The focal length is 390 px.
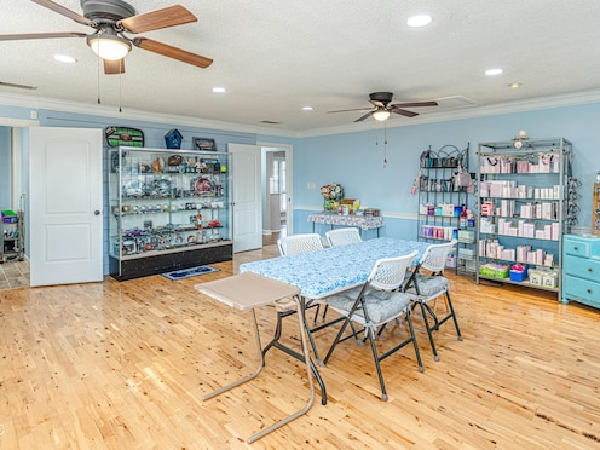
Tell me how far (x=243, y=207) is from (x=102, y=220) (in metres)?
2.62

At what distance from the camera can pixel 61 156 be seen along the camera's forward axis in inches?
193

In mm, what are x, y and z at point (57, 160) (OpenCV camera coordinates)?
(-3061, -816, 4887)

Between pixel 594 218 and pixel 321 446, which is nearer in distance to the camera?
pixel 321 446

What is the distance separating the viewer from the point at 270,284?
2353 millimetres

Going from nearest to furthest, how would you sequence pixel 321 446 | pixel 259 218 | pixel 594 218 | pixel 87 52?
pixel 321 446 < pixel 87 52 < pixel 594 218 < pixel 259 218

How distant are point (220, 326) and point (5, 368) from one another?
1639 millimetres

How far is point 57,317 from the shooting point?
3.88 metres

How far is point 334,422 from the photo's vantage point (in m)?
2.23

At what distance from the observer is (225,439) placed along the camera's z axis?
2.09m

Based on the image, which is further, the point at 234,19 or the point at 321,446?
the point at 234,19

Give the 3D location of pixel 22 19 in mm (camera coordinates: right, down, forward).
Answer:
(-1801, -1330, 2512)

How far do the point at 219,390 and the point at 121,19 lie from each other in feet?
7.56

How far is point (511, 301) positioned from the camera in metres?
4.41

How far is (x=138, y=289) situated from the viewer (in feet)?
16.1

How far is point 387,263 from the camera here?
2519 millimetres

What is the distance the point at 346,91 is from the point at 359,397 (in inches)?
130

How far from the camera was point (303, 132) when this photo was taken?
797cm

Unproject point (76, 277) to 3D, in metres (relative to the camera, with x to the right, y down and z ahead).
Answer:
(-2.95, 0.70, 5.12)

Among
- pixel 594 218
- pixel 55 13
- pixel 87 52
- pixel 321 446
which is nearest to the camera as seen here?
pixel 321 446

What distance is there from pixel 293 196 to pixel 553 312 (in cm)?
530

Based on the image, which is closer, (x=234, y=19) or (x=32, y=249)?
(x=234, y=19)

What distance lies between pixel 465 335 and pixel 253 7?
10.2ft
